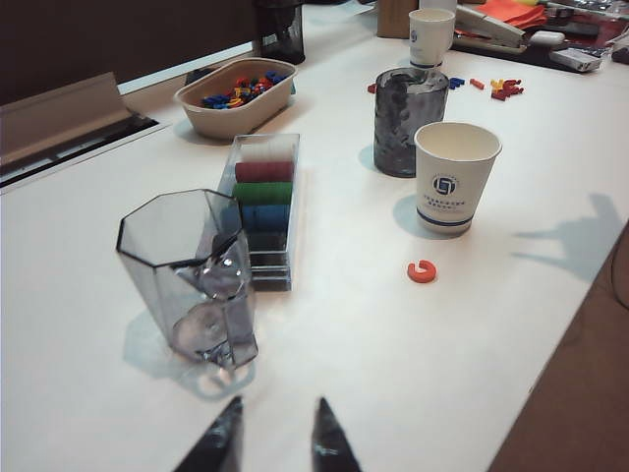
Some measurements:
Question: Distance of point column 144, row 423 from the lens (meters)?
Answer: 0.290 m

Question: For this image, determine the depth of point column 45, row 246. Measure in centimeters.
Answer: 43.4 cm

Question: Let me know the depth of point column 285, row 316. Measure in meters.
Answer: 0.356 m

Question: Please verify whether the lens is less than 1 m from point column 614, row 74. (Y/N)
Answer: Y

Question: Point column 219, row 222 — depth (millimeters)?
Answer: 319 mm

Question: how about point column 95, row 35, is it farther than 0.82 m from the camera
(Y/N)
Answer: N

